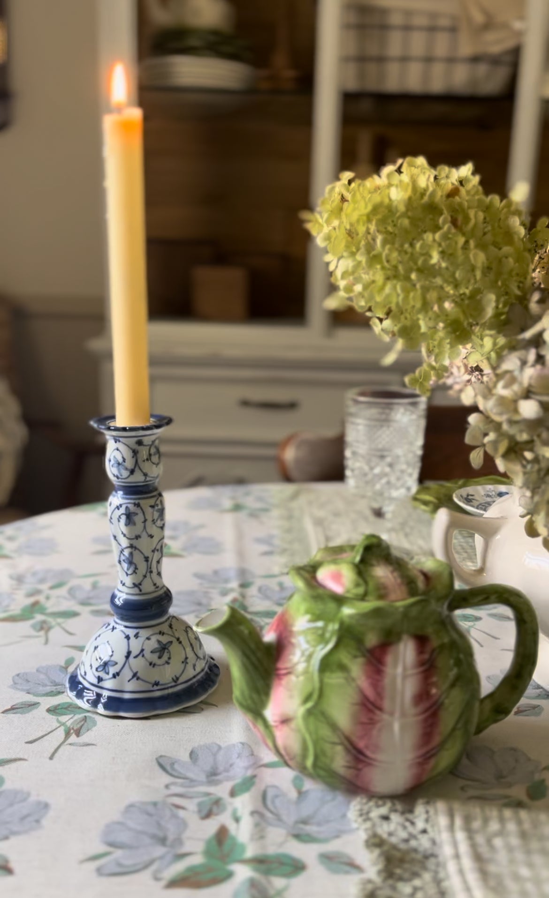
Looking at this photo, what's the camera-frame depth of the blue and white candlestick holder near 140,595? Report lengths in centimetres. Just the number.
87

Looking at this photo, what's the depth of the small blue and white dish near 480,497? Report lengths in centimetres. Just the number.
96

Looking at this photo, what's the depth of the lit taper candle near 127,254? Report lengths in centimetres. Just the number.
83

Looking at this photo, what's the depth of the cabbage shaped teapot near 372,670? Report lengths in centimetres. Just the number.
73

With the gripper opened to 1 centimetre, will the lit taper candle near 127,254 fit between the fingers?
No

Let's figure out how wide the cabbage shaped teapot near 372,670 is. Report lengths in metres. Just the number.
0.18

